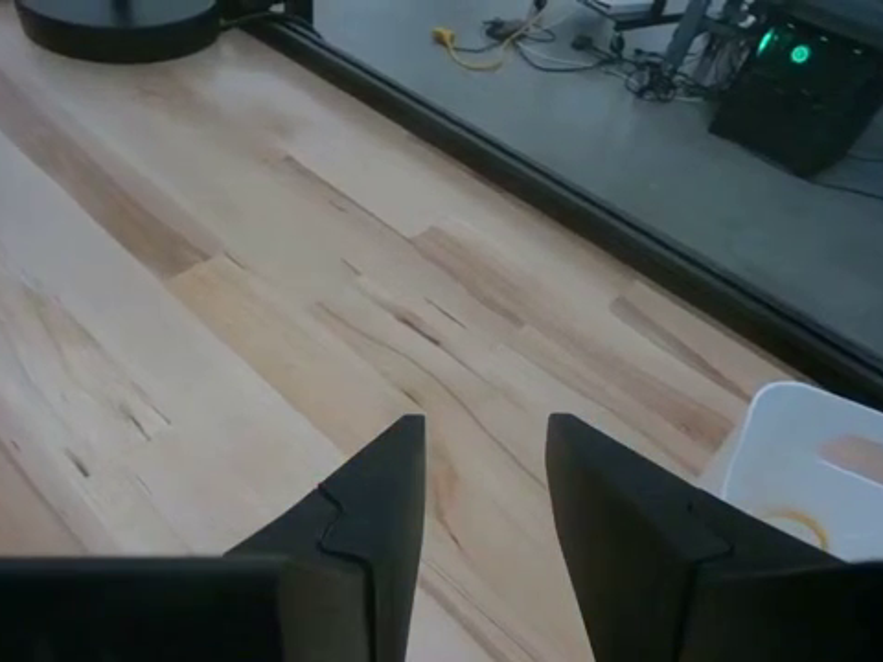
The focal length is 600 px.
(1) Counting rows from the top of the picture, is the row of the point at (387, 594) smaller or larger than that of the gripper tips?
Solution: larger
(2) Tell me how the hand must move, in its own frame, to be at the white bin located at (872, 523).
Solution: 173 millimeters to the right, 105 millimeters down, 109 millimeters forward
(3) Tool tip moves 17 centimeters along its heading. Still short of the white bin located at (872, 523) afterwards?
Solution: no
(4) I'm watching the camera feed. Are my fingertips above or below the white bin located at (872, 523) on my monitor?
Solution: above
